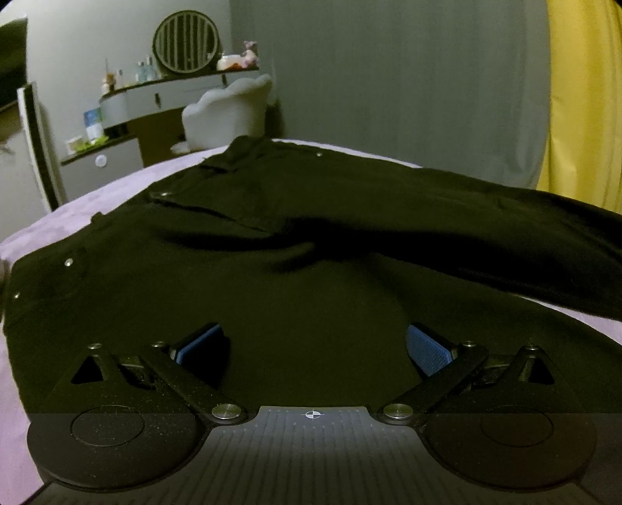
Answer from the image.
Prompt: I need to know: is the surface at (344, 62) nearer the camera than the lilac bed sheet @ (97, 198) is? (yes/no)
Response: No.

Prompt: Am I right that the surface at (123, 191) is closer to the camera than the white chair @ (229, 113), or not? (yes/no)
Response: Yes.

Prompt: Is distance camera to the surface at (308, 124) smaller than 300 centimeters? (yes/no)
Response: Yes.

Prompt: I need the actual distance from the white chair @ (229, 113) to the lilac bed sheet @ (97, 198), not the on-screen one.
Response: 937 millimeters.

